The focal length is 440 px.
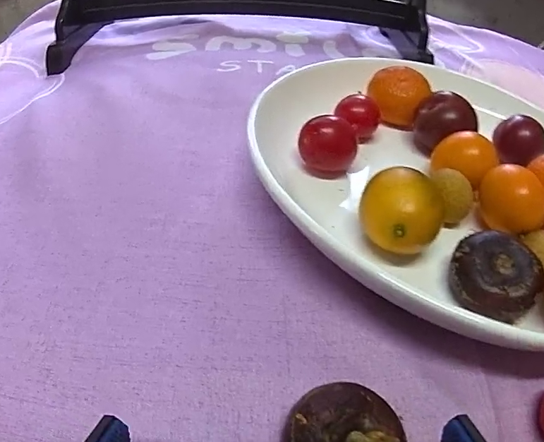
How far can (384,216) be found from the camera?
172 mm

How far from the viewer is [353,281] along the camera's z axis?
18.4 cm

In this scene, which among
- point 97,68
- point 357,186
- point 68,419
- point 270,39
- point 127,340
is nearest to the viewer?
point 68,419

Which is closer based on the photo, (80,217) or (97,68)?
(80,217)

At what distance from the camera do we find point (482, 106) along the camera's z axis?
304 mm

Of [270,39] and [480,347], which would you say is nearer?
[480,347]

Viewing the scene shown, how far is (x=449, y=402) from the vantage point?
5.64 inches

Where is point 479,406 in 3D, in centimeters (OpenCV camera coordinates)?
(8.0, 6.8, 14.2)

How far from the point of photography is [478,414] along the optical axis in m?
0.139

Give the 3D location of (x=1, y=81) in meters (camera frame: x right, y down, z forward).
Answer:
(-0.242, -0.139, 0.327)

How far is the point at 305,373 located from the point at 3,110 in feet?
0.972

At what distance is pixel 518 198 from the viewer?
7.47 inches

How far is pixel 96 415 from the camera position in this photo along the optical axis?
131 millimetres

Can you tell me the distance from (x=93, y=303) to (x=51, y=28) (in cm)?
41.8

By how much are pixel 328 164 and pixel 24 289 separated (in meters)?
0.159

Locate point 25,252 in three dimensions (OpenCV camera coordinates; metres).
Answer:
(-0.117, 0.010, 0.183)

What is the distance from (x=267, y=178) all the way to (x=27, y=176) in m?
0.146

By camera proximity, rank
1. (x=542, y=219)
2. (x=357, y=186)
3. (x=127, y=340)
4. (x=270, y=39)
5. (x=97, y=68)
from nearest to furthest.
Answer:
(x=127, y=340) → (x=542, y=219) → (x=357, y=186) → (x=97, y=68) → (x=270, y=39)

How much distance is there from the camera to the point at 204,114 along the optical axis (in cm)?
27.8

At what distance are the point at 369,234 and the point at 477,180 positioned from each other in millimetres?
80

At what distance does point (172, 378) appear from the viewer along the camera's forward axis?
145 mm

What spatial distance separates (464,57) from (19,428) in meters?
0.489

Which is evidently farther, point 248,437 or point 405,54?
point 405,54
